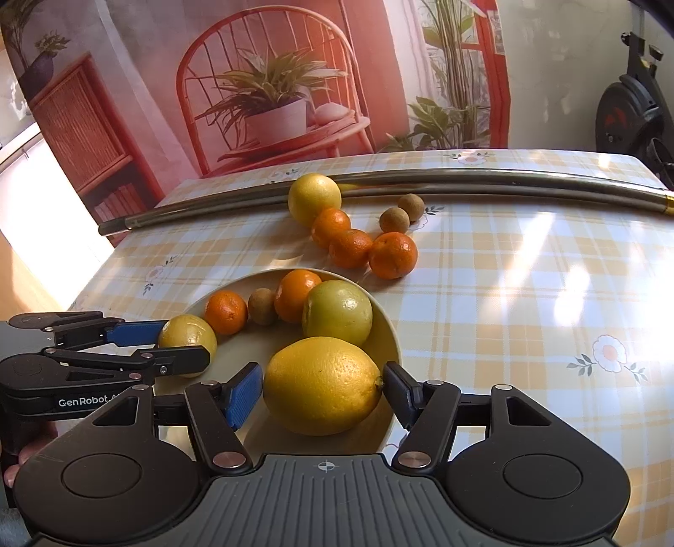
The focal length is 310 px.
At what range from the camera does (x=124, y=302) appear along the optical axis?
1.149 ft

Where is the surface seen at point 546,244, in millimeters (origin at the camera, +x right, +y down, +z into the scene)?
(199, -44, 226)

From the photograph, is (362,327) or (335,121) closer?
(362,327)

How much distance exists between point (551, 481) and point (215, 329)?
236 millimetres

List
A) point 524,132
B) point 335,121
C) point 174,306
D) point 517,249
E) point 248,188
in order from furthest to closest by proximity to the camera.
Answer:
point 524,132, point 335,121, point 248,188, point 174,306, point 517,249

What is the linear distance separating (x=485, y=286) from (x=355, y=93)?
0.635 m

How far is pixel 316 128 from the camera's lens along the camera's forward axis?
66.6 cm

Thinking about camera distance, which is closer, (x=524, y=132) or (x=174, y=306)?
(x=174, y=306)

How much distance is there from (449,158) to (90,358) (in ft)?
1.460

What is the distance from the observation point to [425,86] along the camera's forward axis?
0.656 meters

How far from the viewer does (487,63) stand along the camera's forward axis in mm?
617

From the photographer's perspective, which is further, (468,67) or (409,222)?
(468,67)

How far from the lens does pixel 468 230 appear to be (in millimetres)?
266

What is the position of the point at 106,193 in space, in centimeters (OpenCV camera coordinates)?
(-51.9, -24.2, 59.9)

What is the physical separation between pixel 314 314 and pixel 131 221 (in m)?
0.503

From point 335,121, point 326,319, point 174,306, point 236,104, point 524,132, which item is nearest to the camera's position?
point 326,319

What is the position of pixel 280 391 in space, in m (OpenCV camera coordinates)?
(-0.017, 0.040, 0.123)

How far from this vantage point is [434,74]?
63.6cm

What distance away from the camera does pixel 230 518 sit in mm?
41

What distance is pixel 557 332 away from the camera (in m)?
0.172

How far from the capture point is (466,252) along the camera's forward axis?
0.248 m

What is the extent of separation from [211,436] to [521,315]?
0.212 meters

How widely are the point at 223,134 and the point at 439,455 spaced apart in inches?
28.93
